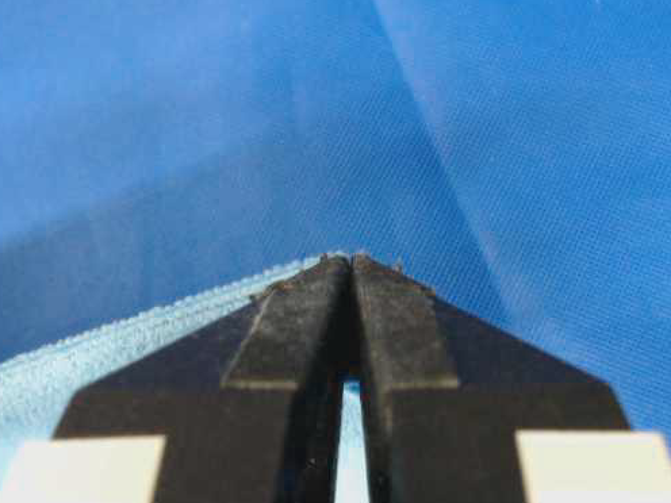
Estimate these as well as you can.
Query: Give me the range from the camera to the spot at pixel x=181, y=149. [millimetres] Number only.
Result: 249
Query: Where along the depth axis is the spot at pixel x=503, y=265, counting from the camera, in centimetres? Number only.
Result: 24.1
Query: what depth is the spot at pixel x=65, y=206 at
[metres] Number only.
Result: 0.245
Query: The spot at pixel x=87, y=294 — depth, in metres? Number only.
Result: 0.240
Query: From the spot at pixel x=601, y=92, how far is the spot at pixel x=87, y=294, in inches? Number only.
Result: 6.1
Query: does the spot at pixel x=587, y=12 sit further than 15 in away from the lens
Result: no
